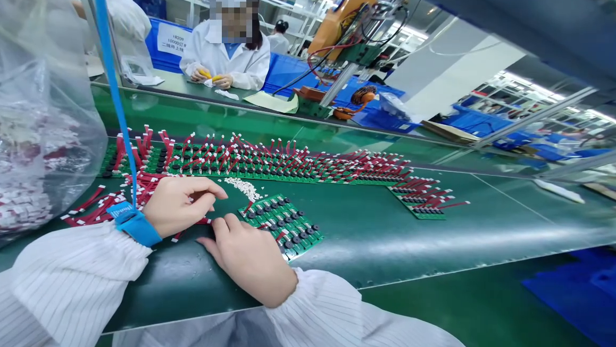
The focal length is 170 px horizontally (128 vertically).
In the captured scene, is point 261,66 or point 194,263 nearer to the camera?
point 194,263

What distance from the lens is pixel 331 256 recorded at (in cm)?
28.6

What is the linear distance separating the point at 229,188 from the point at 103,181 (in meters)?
0.20

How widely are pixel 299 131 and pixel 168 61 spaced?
1389mm

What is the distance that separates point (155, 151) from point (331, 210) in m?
0.37

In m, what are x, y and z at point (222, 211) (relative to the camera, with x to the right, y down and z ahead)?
(-0.127, 0.080, 0.235)

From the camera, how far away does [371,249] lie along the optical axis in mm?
343

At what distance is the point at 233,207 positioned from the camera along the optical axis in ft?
0.82

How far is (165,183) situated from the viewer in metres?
0.12

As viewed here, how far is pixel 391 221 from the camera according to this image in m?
0.45

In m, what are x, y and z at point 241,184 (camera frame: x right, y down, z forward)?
(-0.117, 0.029, 0.293)

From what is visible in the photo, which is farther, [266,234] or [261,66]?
[261,66]

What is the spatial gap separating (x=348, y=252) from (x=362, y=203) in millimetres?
163

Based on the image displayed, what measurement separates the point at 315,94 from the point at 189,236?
91.2 cm

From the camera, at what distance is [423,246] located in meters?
0.43

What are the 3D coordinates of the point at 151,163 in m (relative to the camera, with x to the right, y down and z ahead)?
(-0.262, -0.024, 0.218)

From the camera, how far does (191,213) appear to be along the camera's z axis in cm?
13.4

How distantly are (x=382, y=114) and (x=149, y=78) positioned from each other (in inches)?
49.01

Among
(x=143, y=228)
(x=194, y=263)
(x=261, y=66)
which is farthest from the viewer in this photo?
(x=261, y=66)

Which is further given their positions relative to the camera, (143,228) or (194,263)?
(194,263)

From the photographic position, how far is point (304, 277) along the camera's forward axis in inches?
7.25

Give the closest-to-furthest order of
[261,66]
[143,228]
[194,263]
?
[143,228]
[194,263]
[261,66]

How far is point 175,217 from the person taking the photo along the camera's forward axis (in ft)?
0.40
